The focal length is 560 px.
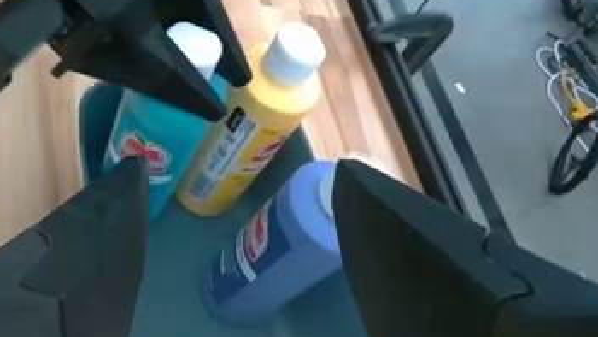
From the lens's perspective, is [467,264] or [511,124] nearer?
[467,264]

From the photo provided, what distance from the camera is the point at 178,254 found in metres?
0.373

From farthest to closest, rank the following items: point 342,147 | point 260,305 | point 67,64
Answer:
point 342,147 → point 260,305 → point 67,64

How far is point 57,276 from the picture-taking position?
61 mm

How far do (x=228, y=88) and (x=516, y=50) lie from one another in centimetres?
228.7

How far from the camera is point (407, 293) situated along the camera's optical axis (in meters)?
0.081

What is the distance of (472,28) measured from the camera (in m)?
2.313

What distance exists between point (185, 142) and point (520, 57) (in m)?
2.305

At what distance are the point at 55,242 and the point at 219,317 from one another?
0.997 ft

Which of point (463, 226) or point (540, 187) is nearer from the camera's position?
point (463, 226)

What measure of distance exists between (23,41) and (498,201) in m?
1.819

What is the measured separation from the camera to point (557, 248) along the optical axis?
1850 millimetres

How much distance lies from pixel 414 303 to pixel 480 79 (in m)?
2.195

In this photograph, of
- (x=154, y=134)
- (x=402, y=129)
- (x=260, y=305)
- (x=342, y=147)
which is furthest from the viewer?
(x=402, y=129)

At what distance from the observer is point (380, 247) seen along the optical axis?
3.46 inches

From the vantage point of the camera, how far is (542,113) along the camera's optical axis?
7.213 ft

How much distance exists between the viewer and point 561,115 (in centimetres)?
224.2

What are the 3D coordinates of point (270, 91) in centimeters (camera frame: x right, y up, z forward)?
(-1.6, 4.0, 29.1)

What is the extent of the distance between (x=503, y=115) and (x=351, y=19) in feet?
5.383

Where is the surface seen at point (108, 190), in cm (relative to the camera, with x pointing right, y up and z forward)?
(-3.1, -0.4, 8.6)

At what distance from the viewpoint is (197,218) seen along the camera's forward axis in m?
0.392

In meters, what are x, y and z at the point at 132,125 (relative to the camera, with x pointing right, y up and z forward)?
(-0.084, 0.021, 0.269)

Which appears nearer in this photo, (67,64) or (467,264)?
(467,264)
